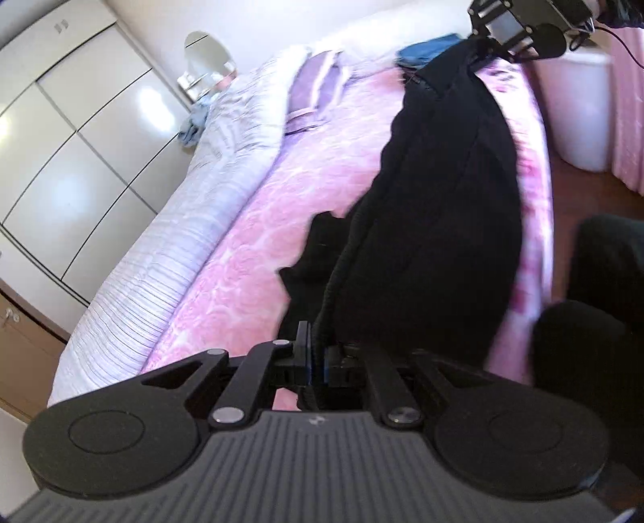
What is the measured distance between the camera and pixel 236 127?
1114mm

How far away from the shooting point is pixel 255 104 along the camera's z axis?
103.6cm

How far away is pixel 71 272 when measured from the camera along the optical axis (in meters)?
1.527

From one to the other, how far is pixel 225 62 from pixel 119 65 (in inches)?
34.48

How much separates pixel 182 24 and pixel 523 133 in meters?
2.118

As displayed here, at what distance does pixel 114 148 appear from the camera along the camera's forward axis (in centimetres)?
165.3

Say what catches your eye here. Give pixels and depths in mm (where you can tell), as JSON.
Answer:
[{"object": "pink bedspread", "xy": [257, 225], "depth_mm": 843}, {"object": "black garment", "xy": [442, 225]}]

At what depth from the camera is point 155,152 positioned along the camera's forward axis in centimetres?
190.3

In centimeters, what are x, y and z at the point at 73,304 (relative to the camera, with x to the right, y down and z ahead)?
(-170.9, 28.8, 154.8)

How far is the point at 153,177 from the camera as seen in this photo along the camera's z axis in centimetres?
192.8

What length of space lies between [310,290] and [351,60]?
118.2 centimetres

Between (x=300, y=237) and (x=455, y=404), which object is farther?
(x=300, y=237)

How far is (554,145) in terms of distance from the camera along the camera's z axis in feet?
3.282

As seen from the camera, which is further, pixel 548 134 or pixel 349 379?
pixel 548 134

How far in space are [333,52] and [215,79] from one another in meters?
1.080

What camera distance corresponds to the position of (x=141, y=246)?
1.018m

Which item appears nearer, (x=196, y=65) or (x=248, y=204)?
(x=248, y=204)

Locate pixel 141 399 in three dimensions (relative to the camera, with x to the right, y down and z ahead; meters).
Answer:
(-0.046, 0.035, 0.062)
